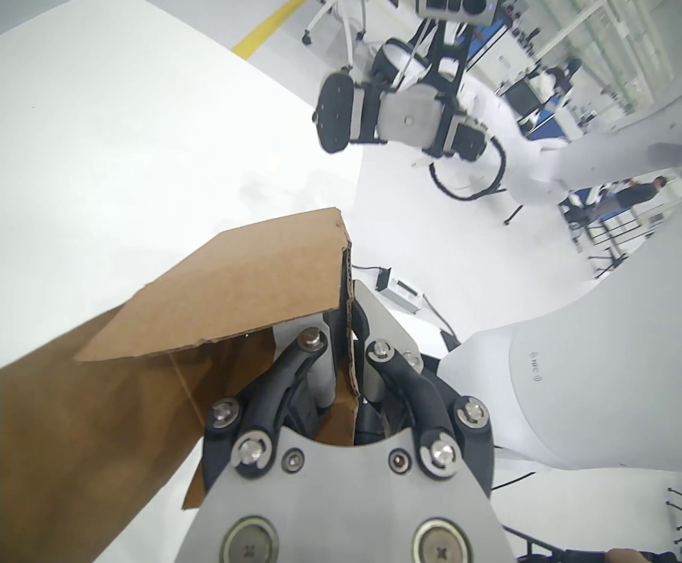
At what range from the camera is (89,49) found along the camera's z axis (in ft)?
1.11

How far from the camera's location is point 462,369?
16.49 inches

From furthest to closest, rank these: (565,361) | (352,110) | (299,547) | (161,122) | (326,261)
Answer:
(161,122), (565,361), (352,110), (326,261), (299,547)

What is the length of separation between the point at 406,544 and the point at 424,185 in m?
2.34

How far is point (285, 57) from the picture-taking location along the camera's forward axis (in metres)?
1.77

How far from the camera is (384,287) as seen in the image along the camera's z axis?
1.28 metres

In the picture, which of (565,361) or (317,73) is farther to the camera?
(317,73)

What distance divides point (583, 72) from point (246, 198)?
5831 mm

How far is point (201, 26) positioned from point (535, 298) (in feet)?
11.27

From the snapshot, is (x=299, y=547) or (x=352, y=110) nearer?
(x=299, y=547)

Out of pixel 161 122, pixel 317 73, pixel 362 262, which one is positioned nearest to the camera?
pixel 161 122

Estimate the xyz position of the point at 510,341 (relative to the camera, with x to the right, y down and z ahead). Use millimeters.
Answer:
(239, 87, 369)

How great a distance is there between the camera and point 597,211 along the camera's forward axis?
3.66 metres

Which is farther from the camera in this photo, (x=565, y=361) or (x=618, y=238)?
(x=618, y=238)

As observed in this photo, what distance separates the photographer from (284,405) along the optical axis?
2.90 inches

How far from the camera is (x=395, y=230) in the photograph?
1.69 meters

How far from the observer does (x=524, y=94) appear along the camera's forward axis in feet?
9.67

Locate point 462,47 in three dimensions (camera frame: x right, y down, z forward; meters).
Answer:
(0.109, -0.223, 0.227)

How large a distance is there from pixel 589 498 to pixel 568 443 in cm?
246.3

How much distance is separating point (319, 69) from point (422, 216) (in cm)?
143.2

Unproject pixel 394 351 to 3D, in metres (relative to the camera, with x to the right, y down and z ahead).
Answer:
(0.017, 0.025, 0.091)

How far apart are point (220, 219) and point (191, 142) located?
141 millimetres

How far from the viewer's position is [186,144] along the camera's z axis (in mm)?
376
